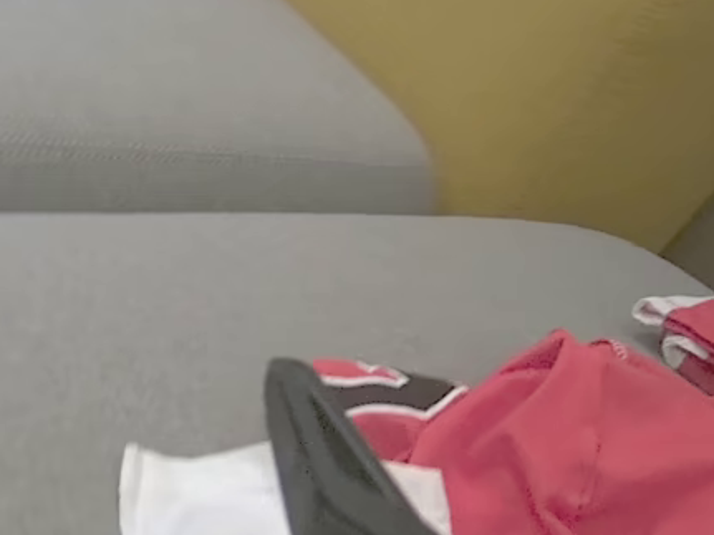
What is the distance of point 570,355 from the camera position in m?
0.308

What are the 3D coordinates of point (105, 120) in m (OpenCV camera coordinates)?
(-0.176, -0.108, 0.564)

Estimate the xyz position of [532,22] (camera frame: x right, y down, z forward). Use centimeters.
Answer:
(14.5, -21.4, 80.0)

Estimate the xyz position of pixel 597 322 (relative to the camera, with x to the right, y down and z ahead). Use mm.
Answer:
(137, 34, 549)

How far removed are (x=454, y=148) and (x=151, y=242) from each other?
19.13 inches

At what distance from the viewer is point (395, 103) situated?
90.0 centimetres

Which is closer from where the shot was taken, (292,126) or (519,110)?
(292,126)

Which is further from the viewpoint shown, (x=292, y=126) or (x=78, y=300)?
(x=292, y=126)

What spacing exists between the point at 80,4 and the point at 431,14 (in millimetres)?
369

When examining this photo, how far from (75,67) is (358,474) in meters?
0.559

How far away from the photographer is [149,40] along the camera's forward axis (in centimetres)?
65.7

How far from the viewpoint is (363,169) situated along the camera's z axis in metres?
0.725

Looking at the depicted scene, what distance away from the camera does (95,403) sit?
29.2 centimetres

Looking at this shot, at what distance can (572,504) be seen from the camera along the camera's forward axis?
0.286 metres

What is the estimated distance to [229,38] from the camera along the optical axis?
729 mm

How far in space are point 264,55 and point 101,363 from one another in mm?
490

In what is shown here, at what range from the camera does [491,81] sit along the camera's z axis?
827mm

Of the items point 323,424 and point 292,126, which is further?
point 292,126

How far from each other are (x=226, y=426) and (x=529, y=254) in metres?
0.348

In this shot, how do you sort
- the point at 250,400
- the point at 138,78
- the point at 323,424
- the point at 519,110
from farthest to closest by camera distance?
1. the point at 519,110
2. the point at 138,78
3. the point at 250,400
4. the point at 323,424

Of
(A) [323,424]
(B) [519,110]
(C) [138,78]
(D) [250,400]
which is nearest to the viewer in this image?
(A) [323,424]

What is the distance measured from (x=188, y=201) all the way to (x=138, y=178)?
4.7cm

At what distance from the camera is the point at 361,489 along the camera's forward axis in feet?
0.279
